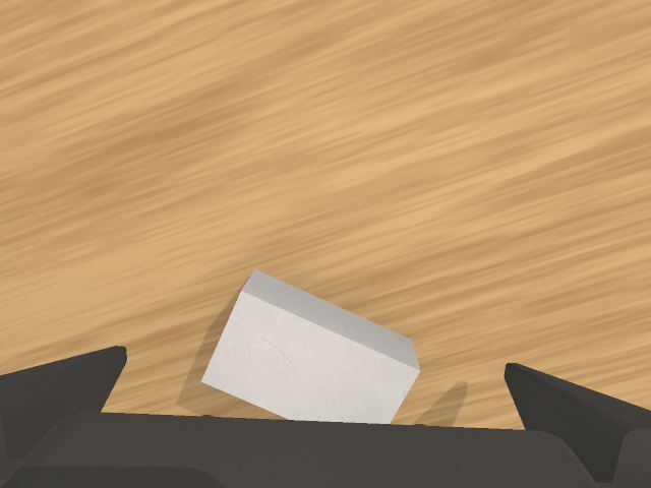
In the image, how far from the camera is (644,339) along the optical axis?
0.142 meters

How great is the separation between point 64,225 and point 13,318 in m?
0.038

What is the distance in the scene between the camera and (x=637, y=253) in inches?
5.31

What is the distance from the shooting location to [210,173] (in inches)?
5.31

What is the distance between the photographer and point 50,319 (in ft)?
0.491

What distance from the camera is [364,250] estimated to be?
13.9 cm

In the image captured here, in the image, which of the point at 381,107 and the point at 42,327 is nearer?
the point at 381,107

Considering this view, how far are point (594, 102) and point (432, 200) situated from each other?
0.049 m

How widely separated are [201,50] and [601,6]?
10.5cm

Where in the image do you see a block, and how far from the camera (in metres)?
[310, 357], 0.128 metres

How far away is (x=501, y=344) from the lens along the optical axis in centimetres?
14.4

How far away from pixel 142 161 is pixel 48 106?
3.0cm

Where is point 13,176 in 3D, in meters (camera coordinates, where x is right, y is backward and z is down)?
(-0.092, -0.138, -0.020)

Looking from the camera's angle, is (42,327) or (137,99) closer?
(137,99)

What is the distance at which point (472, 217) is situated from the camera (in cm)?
13.4

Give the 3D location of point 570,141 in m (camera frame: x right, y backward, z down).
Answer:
(0.067, -0.128, -0.028)

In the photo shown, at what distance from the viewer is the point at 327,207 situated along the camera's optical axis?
0.136 metres
